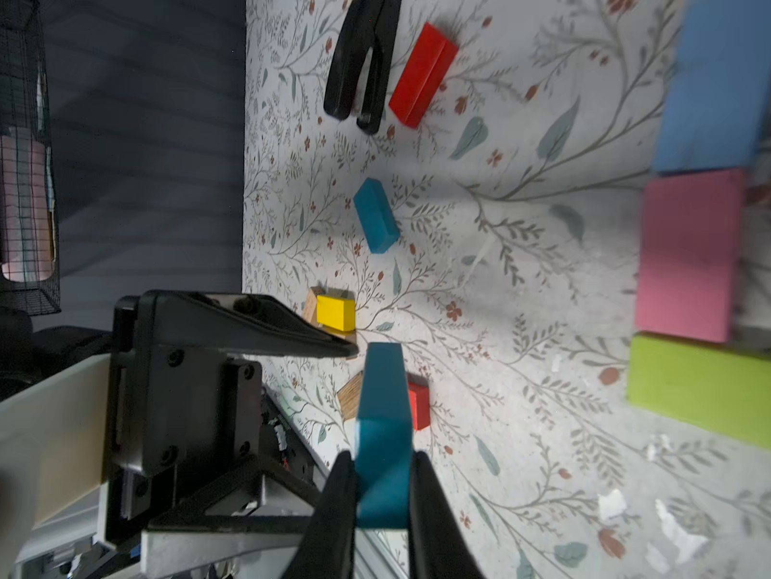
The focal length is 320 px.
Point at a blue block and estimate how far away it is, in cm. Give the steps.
Position in the image: (379, 226)
Endpoints: (364, 182), (387, 249)
Apparent size = √((387 - 364)² + (249 - 182)²) = 71 px
Real size ≈ 6.3 cm
Distance = focal length · real size / apparent size = 320 · 6.3 / 71 = 28.4 cm
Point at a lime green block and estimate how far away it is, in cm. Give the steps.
Position in the image: (752, 405)
Endpoints: (736, 438), (754, 355)
Apparent size = √((754 - 736)² + (438 - 355)²) = 85 px
Real size ≈ 3.0 cm
Distance = focal length · real size / apparent size = 320 · 3.0 / 85 = 11.3 cm
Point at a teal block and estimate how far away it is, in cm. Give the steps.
Position in the image: (382, 419)
Endpoints: (356, 435), (412, 436)
Apparent size = √((412 - 356)² + (436 - 435)²) = 56 px
Real size ≈ 1.4 cm
Distance = focal length · real size / apparent size = 320 · 1.4 / 56 = 8.0 cm
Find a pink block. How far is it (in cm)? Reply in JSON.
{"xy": [691, 215], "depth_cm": 12.7}
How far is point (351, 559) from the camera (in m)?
0.072
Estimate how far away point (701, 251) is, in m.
0.126
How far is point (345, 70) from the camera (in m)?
0.267
